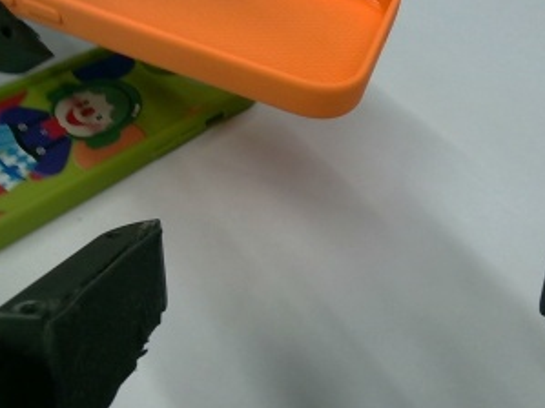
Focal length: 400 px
The spot at pixel (79, 122) — depth, in centimetres? Tell me briefly.
About 18.8 centimeters.
depth of the clown seen at (64, 133)
Answer in centimetres. Tell me briefly.
It's 18.4 centimeters away.
Estimate the camera's range to the spot at pixel (376, 377). Answer in centimetres. Tell me briefly.
It's 13.8 centimeters away.
Along the viewing direction, how far away is the spot at pixel (403, 310), in centimetres? Tell me briefly.
Somewhere near 15.0 centimeters.
Find the distance between the spot at pixel (146, 317) and the camera. Answer in centimetres. Tell me briefly.
Somewhere near 8.1 centimeters.
Camera distance of the spot at pixel (19, 4), in centimetres? Tell me briefly.
It's about 11.8 centimeters away.
